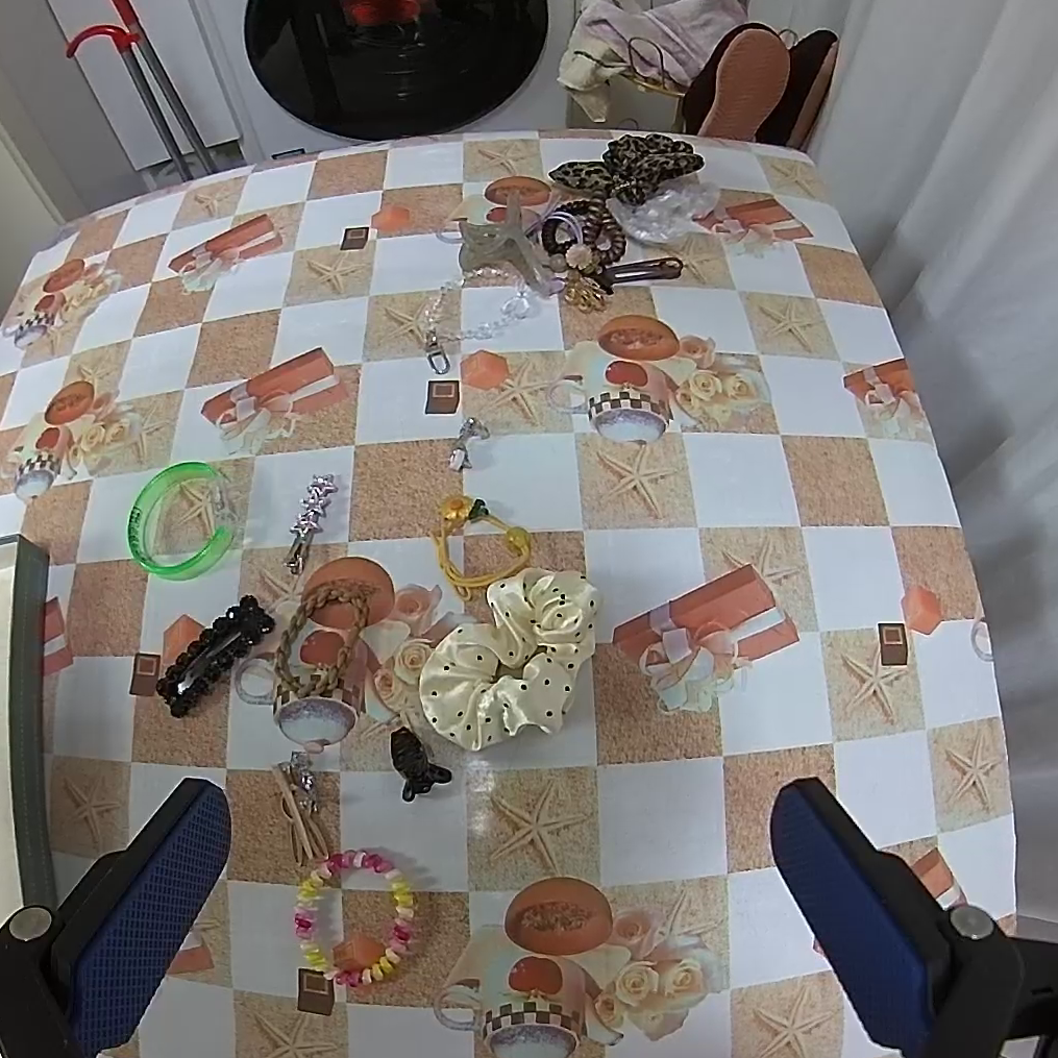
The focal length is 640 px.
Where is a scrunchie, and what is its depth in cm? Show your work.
Position in the image: (494, 680)
Endpoints: (468, 749), (547, 571)
Size in the image = √((547 − 468)² + (749 − 571)²) = 195 px
Physical size ≈ 9.4 cm
Distance from the camera = focal length × physical size / size in the image = 640 × 9.4 / 195 = 30.9 cm
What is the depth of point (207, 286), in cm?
42.5
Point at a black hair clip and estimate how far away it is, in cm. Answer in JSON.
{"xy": [234, 632], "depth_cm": 33.8}
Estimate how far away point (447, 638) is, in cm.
31.6
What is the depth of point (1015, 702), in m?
0.478
